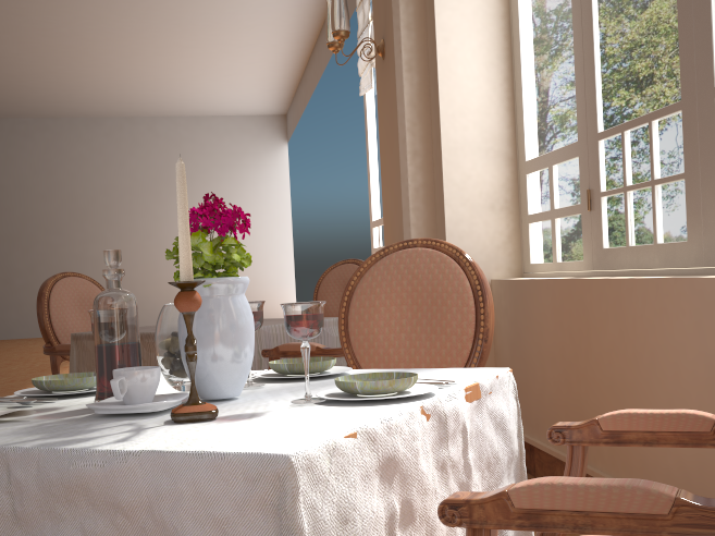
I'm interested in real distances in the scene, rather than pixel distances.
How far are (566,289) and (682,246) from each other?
2.06ft

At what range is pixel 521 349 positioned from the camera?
3922 millimetres

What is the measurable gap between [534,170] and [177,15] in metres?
8.45

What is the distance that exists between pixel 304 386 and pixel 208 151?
57.3 ft

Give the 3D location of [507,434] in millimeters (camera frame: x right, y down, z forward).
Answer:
(245, 271, 1557)

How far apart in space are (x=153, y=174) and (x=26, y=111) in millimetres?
2416

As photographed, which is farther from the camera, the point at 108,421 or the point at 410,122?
the point at 410,122

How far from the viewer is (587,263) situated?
357cm

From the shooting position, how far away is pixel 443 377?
60.9 inches

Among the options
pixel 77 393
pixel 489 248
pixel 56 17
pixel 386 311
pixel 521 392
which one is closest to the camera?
pixel 77 393

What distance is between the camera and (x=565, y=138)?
3.76m

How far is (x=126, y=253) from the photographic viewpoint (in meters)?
18.4

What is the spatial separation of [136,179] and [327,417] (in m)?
17.8

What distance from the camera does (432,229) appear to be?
14.7 feet

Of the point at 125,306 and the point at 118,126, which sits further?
the point at 118,126

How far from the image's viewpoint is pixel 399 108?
4494 mm

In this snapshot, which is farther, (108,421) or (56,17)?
(56,17)

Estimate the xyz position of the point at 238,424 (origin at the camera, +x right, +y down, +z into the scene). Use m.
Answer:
(-0.14, 0.19, 1.17)

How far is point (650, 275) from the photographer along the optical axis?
3034mm

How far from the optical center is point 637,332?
2.80 m

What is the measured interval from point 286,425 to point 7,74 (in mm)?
14574

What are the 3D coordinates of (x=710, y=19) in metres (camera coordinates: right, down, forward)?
(0.97, -0.68, 2.60)

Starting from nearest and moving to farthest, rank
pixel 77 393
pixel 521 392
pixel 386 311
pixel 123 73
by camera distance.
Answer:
pixel 77 393, pixel 386 311, pixel 521 392, pixel 123 73
